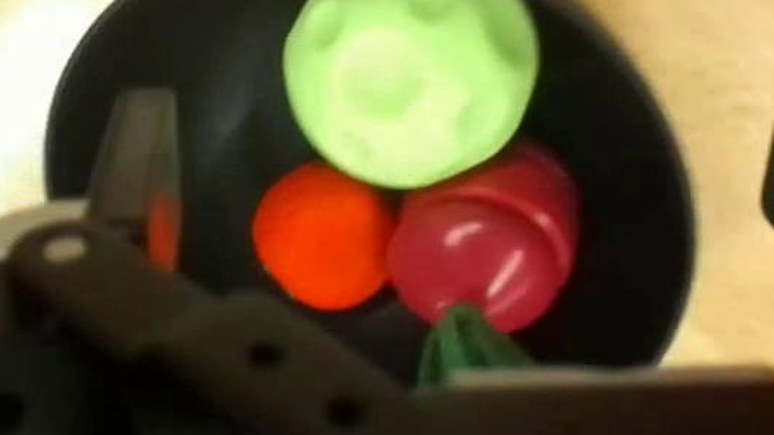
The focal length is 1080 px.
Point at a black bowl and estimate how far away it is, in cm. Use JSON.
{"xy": [667, 152], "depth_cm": 25.4}
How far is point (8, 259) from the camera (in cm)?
11.1
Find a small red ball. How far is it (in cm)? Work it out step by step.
Position in the image: (322, 235)
Endpoints: (259, 205), (387, 272)
Size in the image = √((387 - 259)² + (272 - 205)²) = 144 px
Actual size ≈ 4.2 cm
Depth = focal length · actual size / size in the image = 1080 · 4.2 / 144 = 31.5 cm
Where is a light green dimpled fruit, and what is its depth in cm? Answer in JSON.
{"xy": [409, 65], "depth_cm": 25.3}
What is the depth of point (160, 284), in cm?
10.3
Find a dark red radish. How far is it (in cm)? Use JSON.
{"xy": [483, 243], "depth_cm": 28.5}
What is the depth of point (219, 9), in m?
0.311
